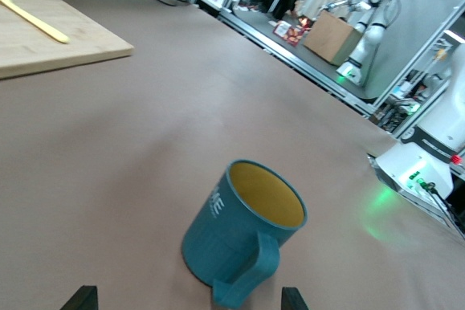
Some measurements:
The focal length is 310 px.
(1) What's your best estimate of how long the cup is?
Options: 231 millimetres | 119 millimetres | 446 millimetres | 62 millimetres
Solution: 119 millimetres
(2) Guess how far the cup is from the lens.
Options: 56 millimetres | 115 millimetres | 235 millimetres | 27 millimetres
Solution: 235 millimetres
